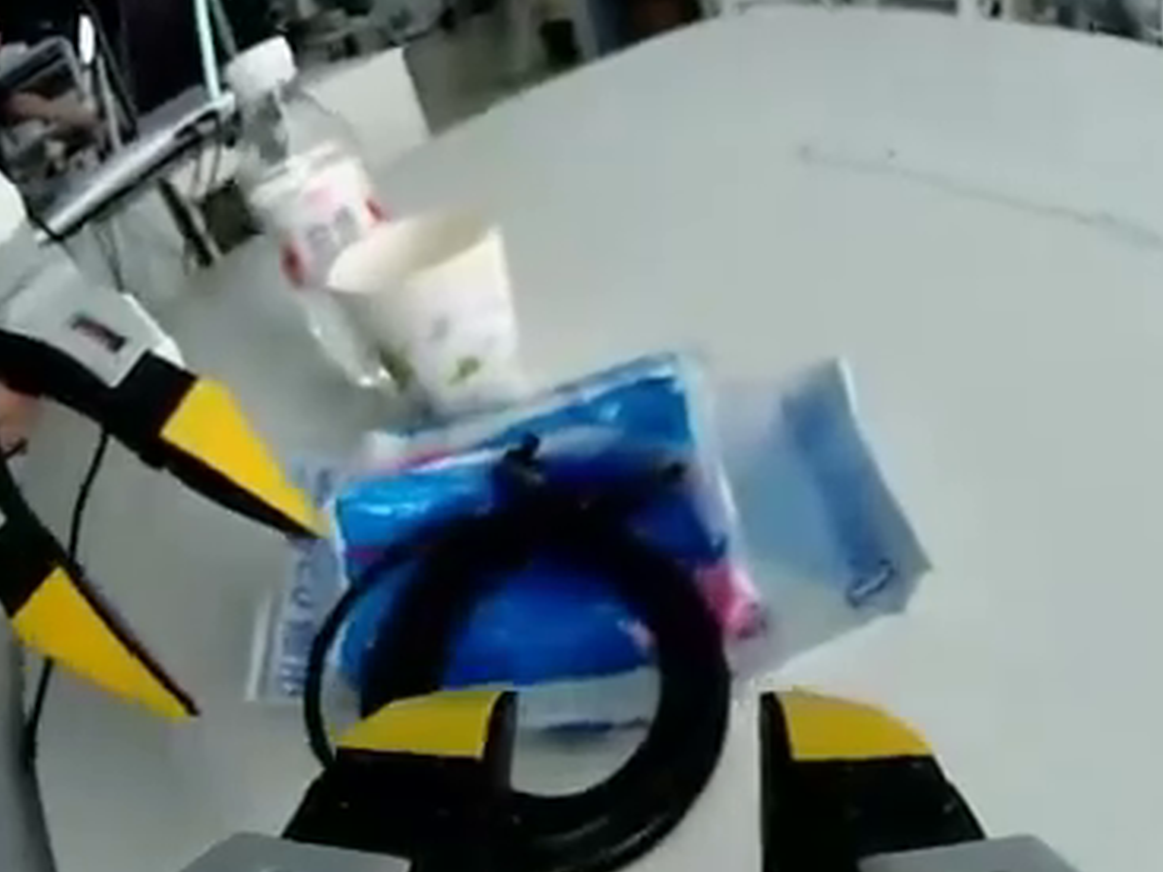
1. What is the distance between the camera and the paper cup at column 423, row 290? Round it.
around 22 centimetres
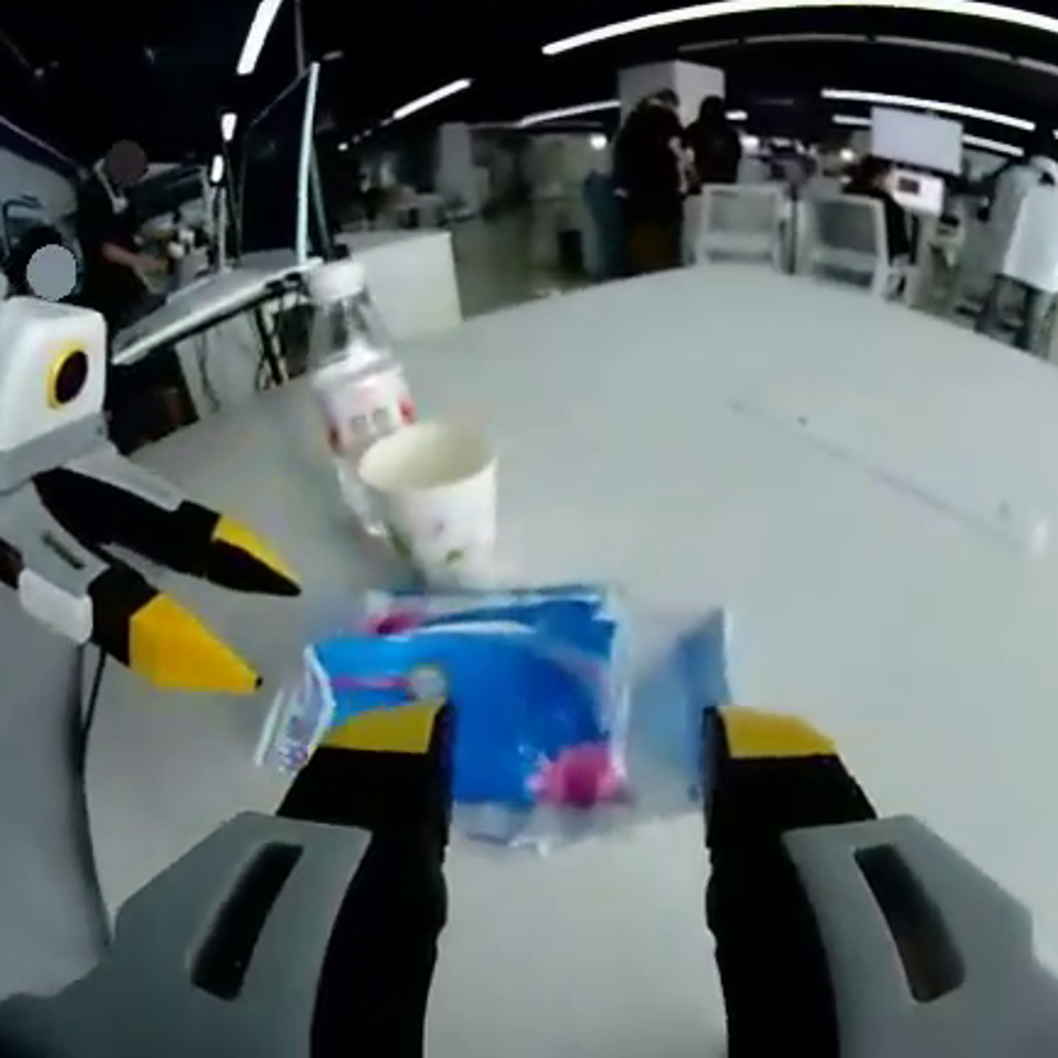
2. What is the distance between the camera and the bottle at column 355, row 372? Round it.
around 27 centimetres
